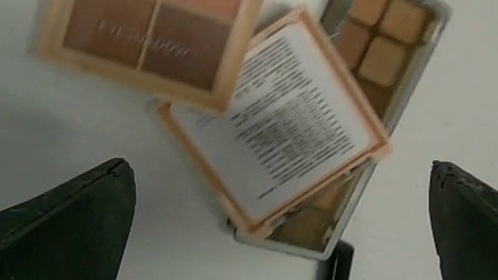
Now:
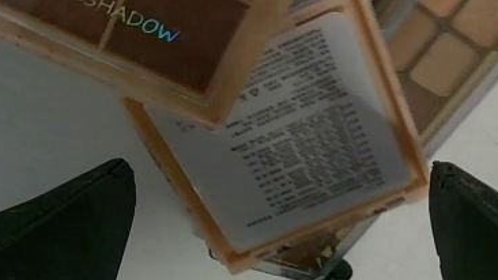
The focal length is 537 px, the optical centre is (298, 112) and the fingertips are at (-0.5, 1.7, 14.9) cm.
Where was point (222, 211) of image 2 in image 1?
[237, 188]
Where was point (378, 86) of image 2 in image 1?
[333, 73]
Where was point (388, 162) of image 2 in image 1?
[353, 130]
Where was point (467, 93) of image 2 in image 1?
[407, 80]
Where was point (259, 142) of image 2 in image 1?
[256, 127]
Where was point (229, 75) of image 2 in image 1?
[226, 78]
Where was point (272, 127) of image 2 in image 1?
[263, 114]
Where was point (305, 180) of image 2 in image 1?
[294, 153]
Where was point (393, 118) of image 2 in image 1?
[349, 96]
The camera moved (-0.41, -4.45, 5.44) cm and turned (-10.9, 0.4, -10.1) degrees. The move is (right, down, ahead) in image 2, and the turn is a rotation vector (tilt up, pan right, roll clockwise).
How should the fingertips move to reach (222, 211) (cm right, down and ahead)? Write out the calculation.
Same point in image 1: (237, 188)
Lens distortion: small
Corrected for the turn = (237, 188) rotated by (10.9, -0.4, 10.1) degrees = (230, 74)
Shift in y = 74 - 211 = -137 px
Pixels from centre = 74 - 112 = -38 px
Depth = (focal length · move down - pixels from centre · move ahead) / shift = (537 · (-4.45) - (-38) · 5.44) / (-137) = (-2389.65 - (-206.72)) / (-137) = -2182.93 / (-137) = 15.9 cm
Right of the camera = (x - centre x) · depth / focal length = (222 - 298) · 15.9 / 537 = -2.3 cm
Down from the camera = (y - centre y) · depth / focal length = (211 - 112) · 15.9 / 537 = 2.9 cm
Offset = (right, down, depth) - fingertips = (-2.3, 2.9, 15.9) - (-0.5, 1.7, 14.9) = (-1.8, 1.2, 1.0) cm
Between the fingers? maybe
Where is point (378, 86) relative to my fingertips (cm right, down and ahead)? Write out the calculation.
Same point in image 1: (333, 73)
Lens distortion: small
Corrected for the turn = (333, 73) rotated by (10.9, -0.4, 10.1) degrees = (346, -25)
Shift in y = -25 - 86 = -111 px
Pixels from centre = -25 - 112 = -137 px
Depth = (focal length · move down - pixels from centre · move ahead) / shift = (537 · (-4.45) - (-137) · 5.44) / (-111) = (-2389.65 - (-745.28)) / (-111) = -1644.37 / (-111) = 14.8 cm
Right of the camera = (x - centre x) · depth / focal length = (378 - 298) · 14.8 / 537 = 2.2 cm
Down from the camera = (y - centre y) · depth / focal length = (86 - 112) · 14.8 / 537 = -0.7 cm
Offset = (right, down, depth) - fingertips = (2.2, -0.7, 14.8) - (-0.5, 1.7, 14.9) = (2.7, -2.4, -0.1) cm
Between the fingers? no
